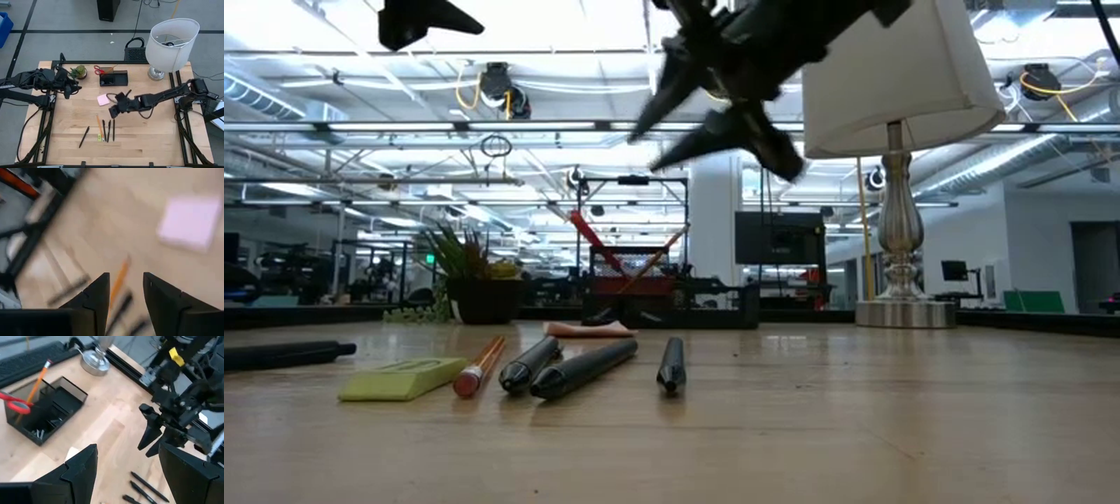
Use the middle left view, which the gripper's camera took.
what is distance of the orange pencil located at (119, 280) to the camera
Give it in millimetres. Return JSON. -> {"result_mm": 265}
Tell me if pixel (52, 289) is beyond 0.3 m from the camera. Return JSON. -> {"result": true}
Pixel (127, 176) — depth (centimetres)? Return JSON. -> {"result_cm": 33}
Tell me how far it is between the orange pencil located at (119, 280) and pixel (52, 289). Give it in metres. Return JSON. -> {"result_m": 0.19}
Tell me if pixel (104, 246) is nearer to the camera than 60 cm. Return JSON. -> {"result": true}
